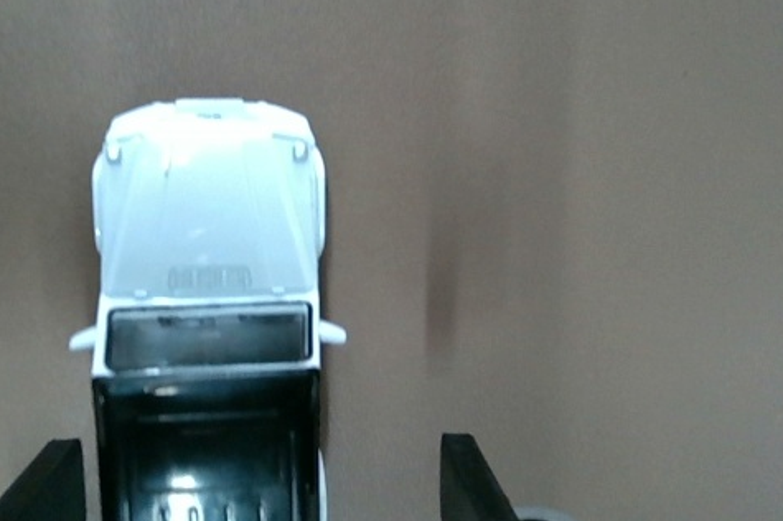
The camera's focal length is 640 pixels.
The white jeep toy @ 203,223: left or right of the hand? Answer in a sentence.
To reach the white jeep toy @ 203,223, the hand has to go left.
